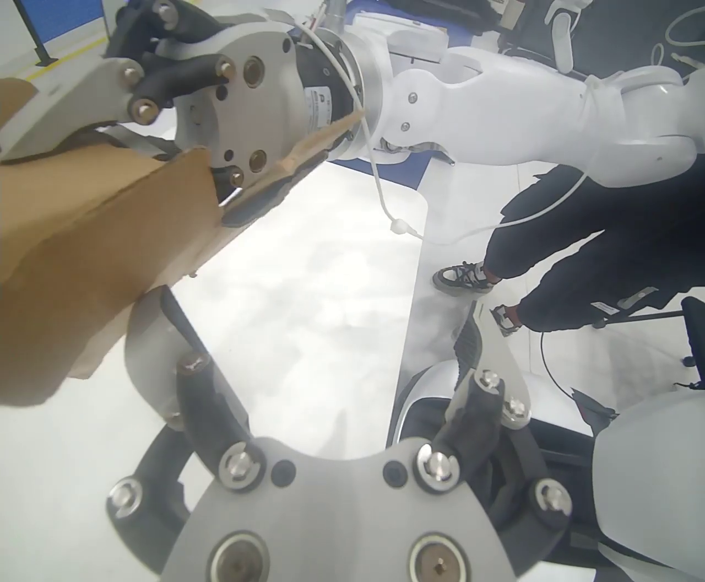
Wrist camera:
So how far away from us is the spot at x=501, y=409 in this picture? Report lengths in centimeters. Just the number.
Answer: 7.3
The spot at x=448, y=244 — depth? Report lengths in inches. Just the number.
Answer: 57.7
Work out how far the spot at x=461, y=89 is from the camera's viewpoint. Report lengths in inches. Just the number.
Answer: 7.3
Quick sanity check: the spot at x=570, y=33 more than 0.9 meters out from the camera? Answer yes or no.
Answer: Yes
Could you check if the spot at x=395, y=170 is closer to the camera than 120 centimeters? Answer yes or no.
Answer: Yes
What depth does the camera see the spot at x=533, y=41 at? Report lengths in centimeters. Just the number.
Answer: 222.6
